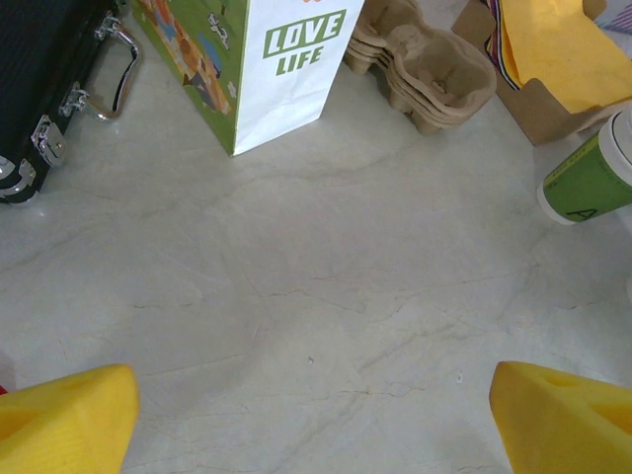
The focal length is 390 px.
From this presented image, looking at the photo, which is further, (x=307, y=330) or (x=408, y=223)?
(x=408, y=223)

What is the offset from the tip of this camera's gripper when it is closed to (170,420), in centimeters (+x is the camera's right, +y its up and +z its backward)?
(-10.5, -10.0, -19.2)

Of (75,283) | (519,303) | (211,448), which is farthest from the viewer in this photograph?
(519,303)

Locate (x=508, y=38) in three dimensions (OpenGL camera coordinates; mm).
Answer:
(244, 247, -473)

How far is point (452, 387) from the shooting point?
1.116 ft

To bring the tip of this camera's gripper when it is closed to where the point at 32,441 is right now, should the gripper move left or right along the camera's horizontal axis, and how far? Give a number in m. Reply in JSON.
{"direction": "left", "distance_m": 0.045}

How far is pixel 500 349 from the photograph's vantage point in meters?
0.36

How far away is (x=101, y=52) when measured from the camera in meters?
0.39

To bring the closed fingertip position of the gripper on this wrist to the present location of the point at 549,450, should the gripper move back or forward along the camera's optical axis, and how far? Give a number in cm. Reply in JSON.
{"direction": "back", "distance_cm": 2.0}

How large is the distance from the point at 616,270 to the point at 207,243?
0.45 m

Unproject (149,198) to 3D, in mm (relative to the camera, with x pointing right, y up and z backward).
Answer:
(-144, 35, -347)

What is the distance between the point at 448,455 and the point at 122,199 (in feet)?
1.16

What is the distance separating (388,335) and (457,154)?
0.23 m

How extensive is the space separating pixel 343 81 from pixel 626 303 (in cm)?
39.9

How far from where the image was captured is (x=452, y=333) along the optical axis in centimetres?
36.0

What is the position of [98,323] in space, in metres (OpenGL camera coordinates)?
(-0.165, -0.066, -0.300)

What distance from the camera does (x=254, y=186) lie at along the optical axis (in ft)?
1.23

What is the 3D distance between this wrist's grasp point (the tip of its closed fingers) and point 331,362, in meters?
0.24

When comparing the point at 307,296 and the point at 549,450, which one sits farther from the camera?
the point at 307,296

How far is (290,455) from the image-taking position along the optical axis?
293mm

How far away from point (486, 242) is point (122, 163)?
0.37 m

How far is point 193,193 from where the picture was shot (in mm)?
359

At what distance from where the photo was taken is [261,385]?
0.31 m

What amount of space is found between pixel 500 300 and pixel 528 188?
0.504 feet

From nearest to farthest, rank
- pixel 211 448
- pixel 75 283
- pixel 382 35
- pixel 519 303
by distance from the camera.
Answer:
1. pixel 211 448
2. pixel 75 283
3. pixel 519 303
4. pixel 382 35

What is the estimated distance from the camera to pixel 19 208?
1.048 ft

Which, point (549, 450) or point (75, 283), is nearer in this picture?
point (549, 450)
